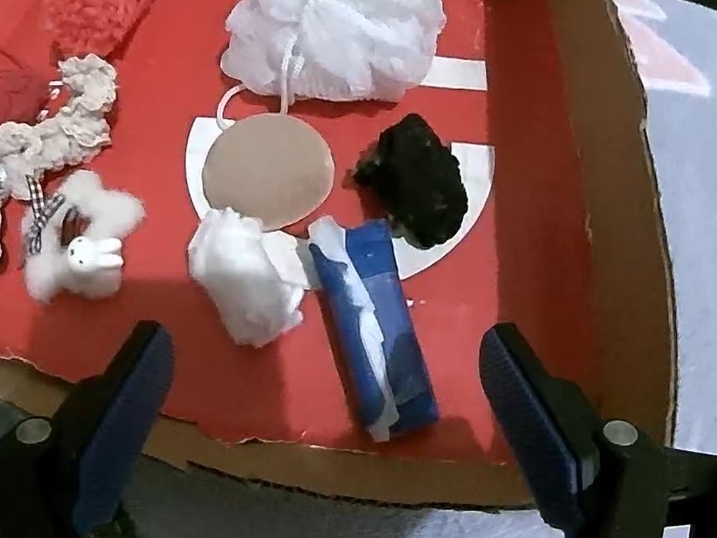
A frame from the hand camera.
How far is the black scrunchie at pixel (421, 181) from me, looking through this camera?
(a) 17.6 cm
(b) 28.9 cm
a
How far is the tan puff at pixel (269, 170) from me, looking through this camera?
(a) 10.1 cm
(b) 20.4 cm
b
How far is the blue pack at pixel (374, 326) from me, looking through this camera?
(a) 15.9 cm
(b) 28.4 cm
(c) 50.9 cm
a
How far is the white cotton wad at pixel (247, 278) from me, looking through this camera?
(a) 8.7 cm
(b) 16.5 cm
b
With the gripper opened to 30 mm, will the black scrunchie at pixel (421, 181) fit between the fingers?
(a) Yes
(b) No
b
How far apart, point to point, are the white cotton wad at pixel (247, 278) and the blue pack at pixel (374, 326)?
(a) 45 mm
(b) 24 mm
a
